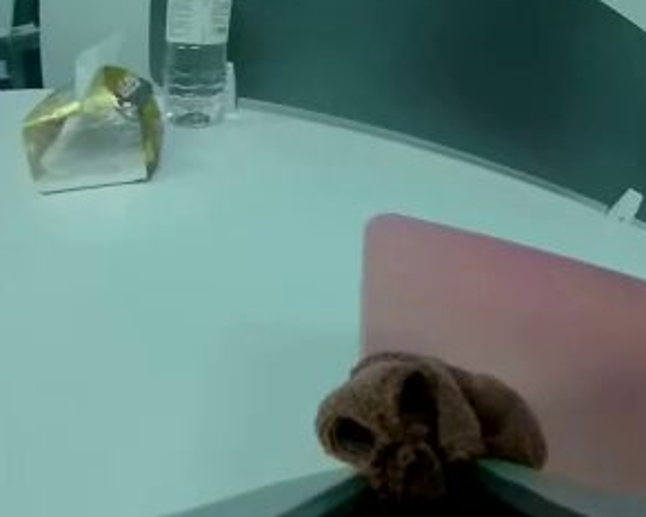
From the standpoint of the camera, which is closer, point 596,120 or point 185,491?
point 185,491

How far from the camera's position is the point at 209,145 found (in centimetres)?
33.3

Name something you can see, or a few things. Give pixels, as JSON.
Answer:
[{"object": "gold packet", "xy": [94, 127]}]

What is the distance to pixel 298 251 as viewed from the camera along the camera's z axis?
0.23 meters

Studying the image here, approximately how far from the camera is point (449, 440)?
0.258ft

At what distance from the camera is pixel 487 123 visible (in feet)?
1.22

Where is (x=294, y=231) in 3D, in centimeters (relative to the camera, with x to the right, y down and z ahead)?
(-2.0, -1.9, 24.2)

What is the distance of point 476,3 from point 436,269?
30.0cm

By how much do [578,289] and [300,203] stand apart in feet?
0.82

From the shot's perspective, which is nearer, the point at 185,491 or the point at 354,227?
the point at 185,491

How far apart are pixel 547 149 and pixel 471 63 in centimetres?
15.4

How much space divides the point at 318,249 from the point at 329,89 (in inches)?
9.81

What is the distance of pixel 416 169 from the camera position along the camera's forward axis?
1.179 ft

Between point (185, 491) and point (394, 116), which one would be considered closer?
point (185, 491)

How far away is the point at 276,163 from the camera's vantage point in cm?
32.0

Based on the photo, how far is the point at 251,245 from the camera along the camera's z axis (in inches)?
8.88

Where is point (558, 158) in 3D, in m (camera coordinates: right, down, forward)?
(0.305, -0.147, 0.374)

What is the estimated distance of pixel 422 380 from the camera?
3.34 inches
